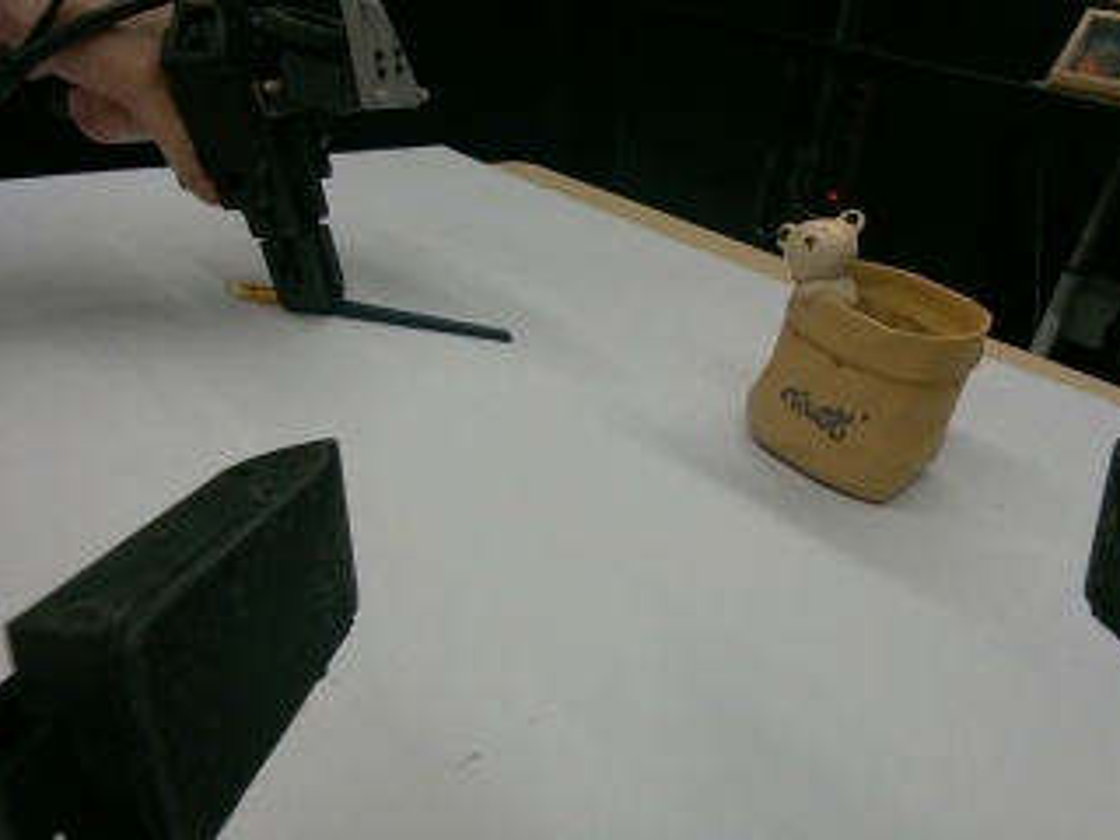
Input: Would you mind estimating how wide the tan holder at x=852, y=397 is? In cm, please. Answer in JSON.
Output: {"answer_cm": 7.4}
